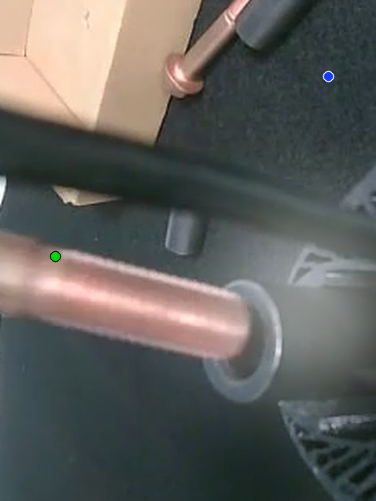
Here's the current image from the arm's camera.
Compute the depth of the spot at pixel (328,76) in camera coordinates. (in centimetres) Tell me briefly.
I'd say 25.9 cm.
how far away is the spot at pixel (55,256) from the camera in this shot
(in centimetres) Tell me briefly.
Looks like 9.4 cm.
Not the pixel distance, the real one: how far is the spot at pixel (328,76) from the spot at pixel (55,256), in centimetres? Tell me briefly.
19.1 cm
